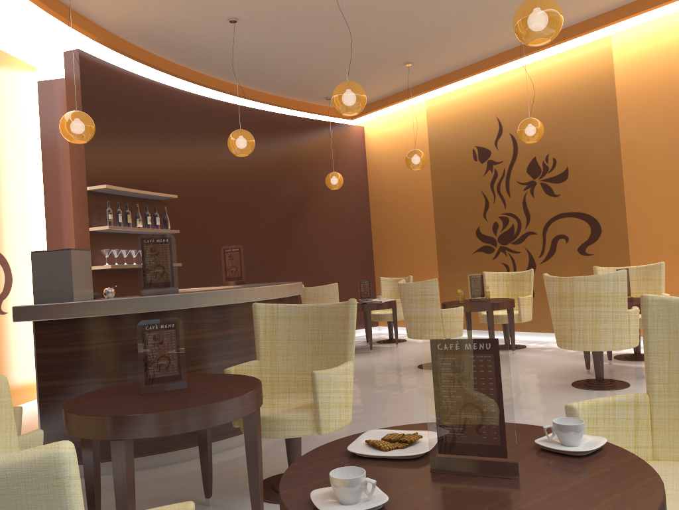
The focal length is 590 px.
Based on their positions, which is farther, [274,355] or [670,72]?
[670,72]

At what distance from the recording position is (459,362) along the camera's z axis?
1.40 m

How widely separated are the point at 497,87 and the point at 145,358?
740cm

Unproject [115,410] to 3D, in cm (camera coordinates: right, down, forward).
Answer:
(-91, 63, 237)

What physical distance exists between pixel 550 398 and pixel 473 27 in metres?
4.56

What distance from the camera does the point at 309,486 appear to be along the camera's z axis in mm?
1379

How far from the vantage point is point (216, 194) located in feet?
27.8

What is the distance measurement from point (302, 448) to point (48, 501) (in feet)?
11.5

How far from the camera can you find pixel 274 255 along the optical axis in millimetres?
9311

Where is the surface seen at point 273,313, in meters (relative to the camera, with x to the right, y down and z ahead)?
(-0.41, 0.36, 3.62)

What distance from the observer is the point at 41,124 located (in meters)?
7.34

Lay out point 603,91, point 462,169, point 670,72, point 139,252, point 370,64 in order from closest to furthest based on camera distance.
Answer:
point 139,252, point 670,72, point 603,91, point 370,64, point 462,169

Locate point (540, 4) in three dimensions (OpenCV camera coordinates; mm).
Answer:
(1205, -1495, 3522)

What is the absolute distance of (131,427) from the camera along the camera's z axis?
2270mm

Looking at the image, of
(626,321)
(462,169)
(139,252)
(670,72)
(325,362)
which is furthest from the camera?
(462,169)

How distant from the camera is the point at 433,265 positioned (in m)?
9.75

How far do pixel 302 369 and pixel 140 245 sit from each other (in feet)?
4.64

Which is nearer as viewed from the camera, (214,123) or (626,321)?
(626,321)

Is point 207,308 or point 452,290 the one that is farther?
point 452,290

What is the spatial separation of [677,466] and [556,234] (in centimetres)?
648

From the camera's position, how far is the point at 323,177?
33.4 ft

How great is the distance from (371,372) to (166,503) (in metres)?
3.76

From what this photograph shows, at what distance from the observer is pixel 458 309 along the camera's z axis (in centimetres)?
649
